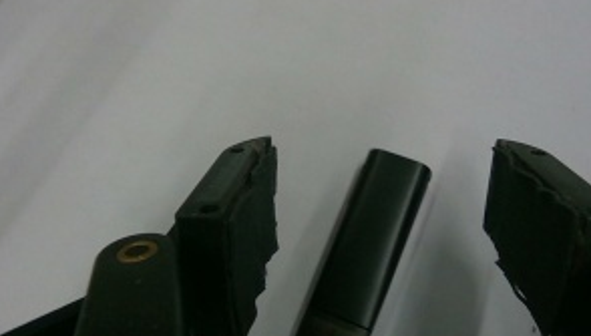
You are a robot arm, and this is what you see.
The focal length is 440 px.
How long would a straight line from the spot at pixel (179, 320) to the small black stick seen at (358, 272) be? Use a full sentence.
Answer:
Between the spot at pixel (179, 320) and the small black stick seen at (358, 272), the distance is 0.061 m.
what depth is the small black stick seen at (358, 272) at
Use a full sentence.
Answer:
Seen from the camera, the small black stick seen at (358, 272) lies at a depth of 0.108 m.
How far off is the spot at pixel (443, 314) from whoever took this picture? Use a full sentence.
Answer:
Along the camera's viewing axis, the spot at pixel (443, 314) is 0.108 m out.
How far does the spot at pixel (179, 320) lie from the point of view of this shot? Use a full sentence.
Answer:
From the viewpoint of this photo, the spot at pixel (179, 320) is 0.055 m away.
Relative to the camera, is the spot at pixel (101, 121) nearer than the spot at pixel (459, 270)?
Answer:
no
How far does the camera sit from the spot at pixel (248, 238)? Use a full sentence.
Answer:
Relative to the camera, the spot at pixel (248, 238) sits at a depth of 0.079 m.
